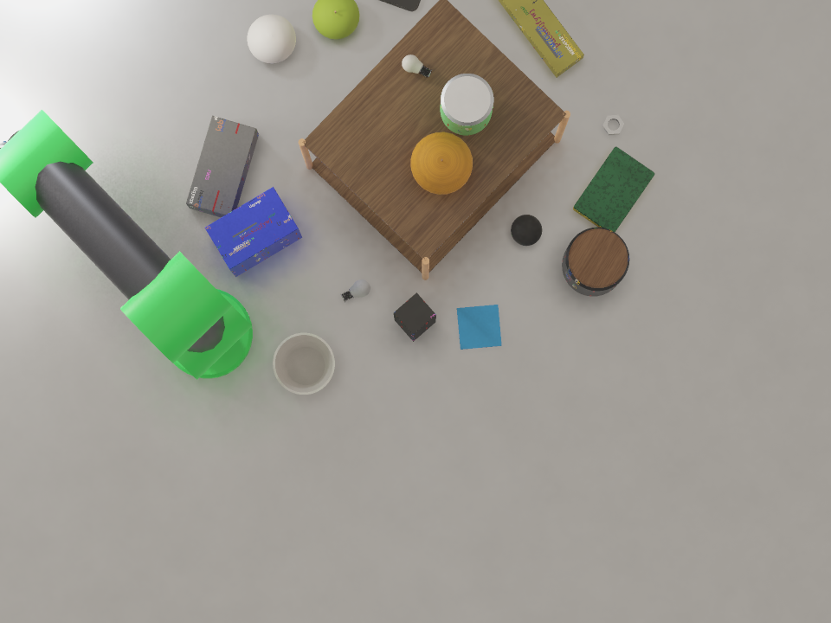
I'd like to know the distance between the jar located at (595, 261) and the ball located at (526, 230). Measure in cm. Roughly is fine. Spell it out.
Fifteen centimetres
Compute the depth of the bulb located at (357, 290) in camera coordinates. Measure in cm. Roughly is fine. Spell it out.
Four hundred eighty-four centimetres
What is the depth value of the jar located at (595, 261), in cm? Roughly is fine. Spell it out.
Four hundred seventy-one centimetres
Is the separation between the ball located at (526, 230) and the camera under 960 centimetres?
Yep
